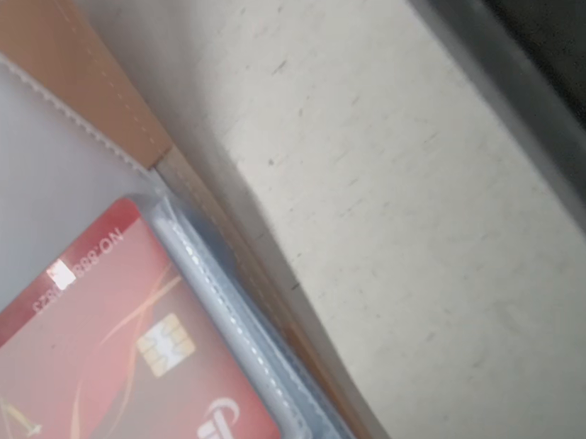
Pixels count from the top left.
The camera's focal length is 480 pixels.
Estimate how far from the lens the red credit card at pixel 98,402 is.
It's roughly 9.2 centimetres from the lens.
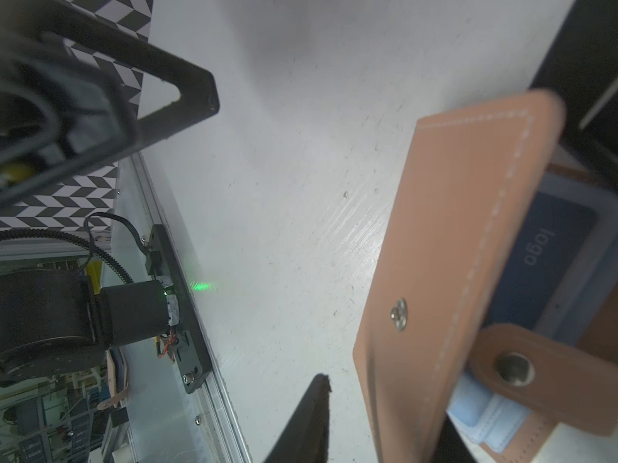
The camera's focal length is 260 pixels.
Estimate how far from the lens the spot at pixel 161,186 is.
It's roughly 37.3 centimetres from the lens.
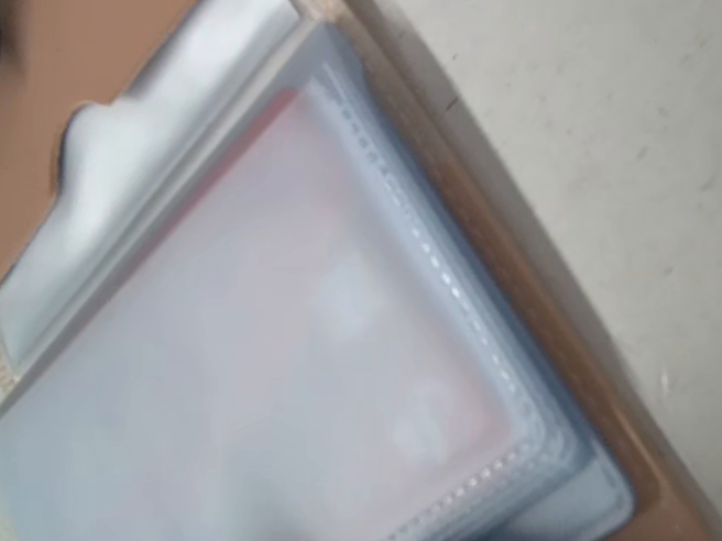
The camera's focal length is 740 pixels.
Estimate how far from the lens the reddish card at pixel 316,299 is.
It's roughly 10.0 centimetres from the lens.
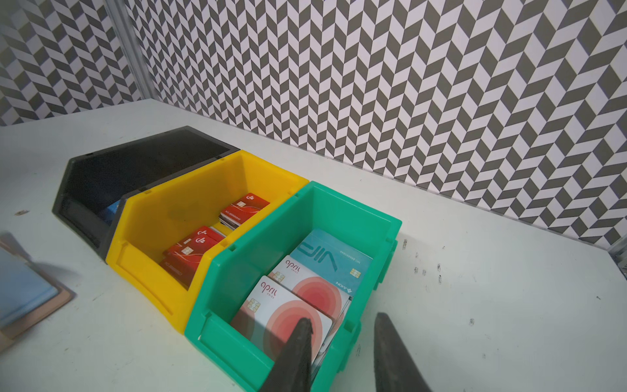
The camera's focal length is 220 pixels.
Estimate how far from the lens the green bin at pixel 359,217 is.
It's roughly 26.4 centimetres from the lens.
